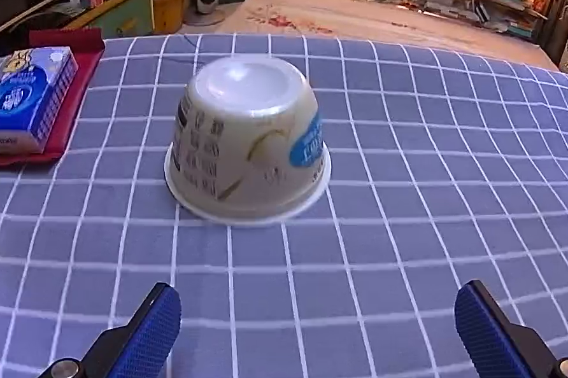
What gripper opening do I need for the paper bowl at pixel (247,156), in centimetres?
7 centimetres
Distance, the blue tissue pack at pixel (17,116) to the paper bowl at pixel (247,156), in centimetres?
15 centimetres
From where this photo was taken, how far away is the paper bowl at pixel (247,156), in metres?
0.17 metres
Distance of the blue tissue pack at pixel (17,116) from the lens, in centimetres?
18 centimetres
